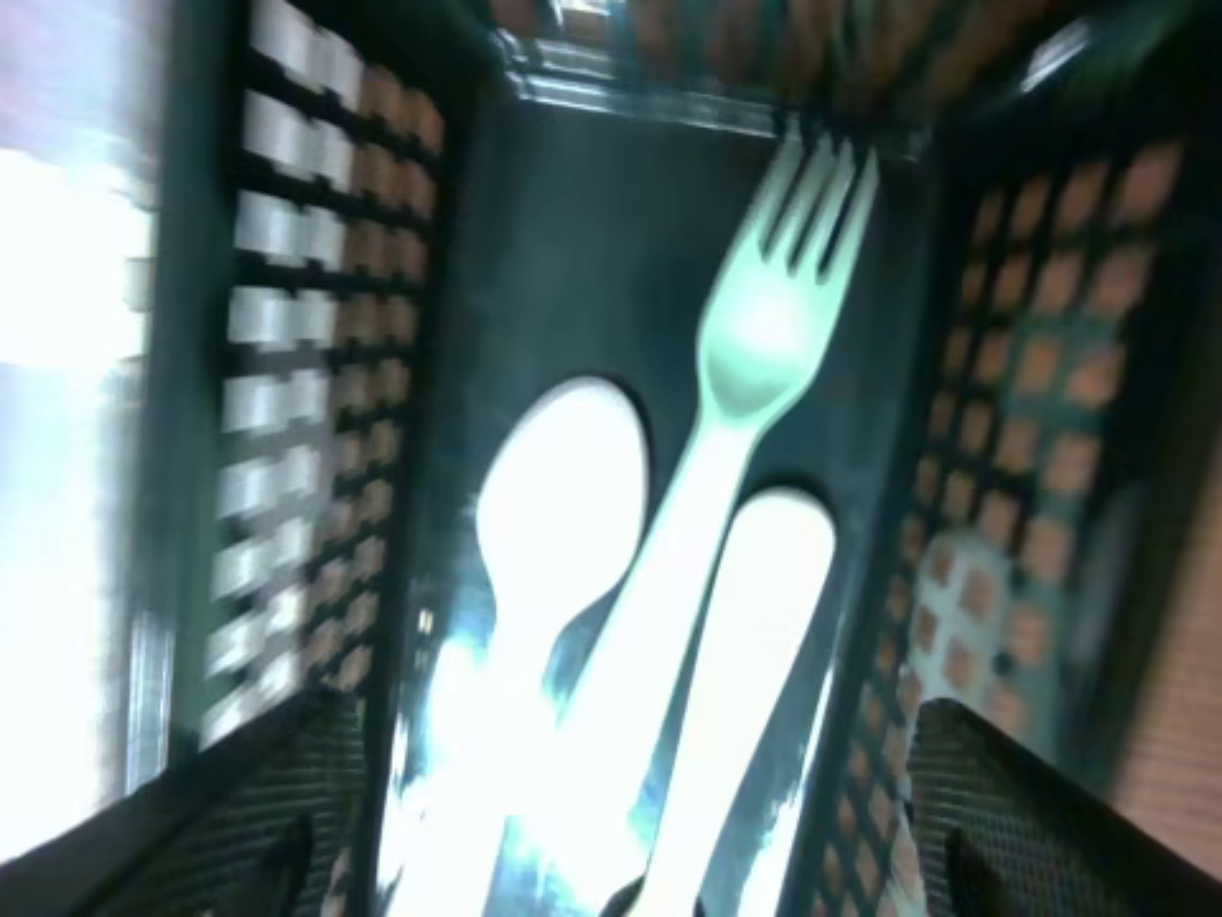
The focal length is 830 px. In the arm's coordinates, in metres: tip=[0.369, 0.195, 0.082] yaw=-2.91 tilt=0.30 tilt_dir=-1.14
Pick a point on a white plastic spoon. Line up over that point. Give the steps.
White plastic spoon: pixel (566, 485)
Going straight down, the gripper lands at: (653, 569)
Error right in the picture ≈ -0.019 m
Error up in the picture ≈ 0.017 m
Picture right, in the arm's axes = (cos(yaw), sin(yaw)) = (cos(-2.91), sin(-2.91)) = (-0.973, -0.230)
Picture up, in the arm's axes = (-sin(yaw), cos(yaw)) = (0.230, -0.973)
Move = error right × picture right + error up × picture up = -0.019 × (-0.973, -0.230) + 0.017 × (0.230, -0.973) = (0.022, -0.012) m
Goal = tip + move = (0.369, 0.195) + (0.022, -0.012) = (0.391, 0.183) m
Length of the move = √(0.022² + (-0.012)²) = 0.025 m
Lined up before the move (within 0.02 m)? 0.025 ≥ 0.02, so no
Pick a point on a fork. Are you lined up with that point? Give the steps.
Fork: pixel (770, 319)
Going straight down, the gripper lands at: (653, 569)
Error right in the picture ≈ 0.022 m
Error up in the picture ≈ 0.051 m
Picture right, in the arm's axes = (cos(yaw), sin(yaw)) = (cos(-2.91), sin(-2.91)) = (-0.973, -0.230)
Picture up, in the arm's axes = (-sin(yaw), cos(yaw)) = (0.230, -0.973)
Move = error right × picture right + error up × picture up = 0.022 × (-0.973, -0.230) + 0.051 × (0.230, -0.973) = (-0.010, -0.055) m
Goal = tip + move = (0.369, 0.195) + (-0.010, -0.055) = (0.359, 0.140) m
Length of the move = √((-0.010)² + (-0.055)²) = 0.056 m
Lined up (within 0.02 m)? 0.056 ≥ 0.02, so no
